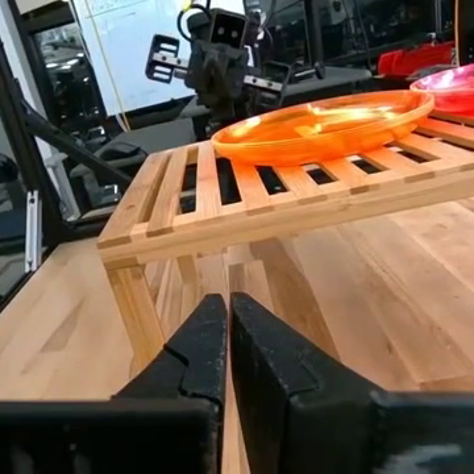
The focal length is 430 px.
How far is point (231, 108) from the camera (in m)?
0.64
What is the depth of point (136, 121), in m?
3.36
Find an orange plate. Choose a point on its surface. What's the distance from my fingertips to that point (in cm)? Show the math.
Where the fingertips would meet: at (228, 309), depth: about 10.9 cm
Orange plate: at (307, 137), depth: about 26.2 cm
Ahead = object depth - fingertip depth = 26.2 - 10.9 = 15.3 cm
Right of the fingertips: about 6.4 cm
Down from the fingertips: about -7.9 cm
Distance = sqrt(ahead^2 + right^2 + down^2) = sqrt(15.3^2 + 6.4^2 + (-7.9)^2) = 18.4 cm
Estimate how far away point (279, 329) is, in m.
0.08
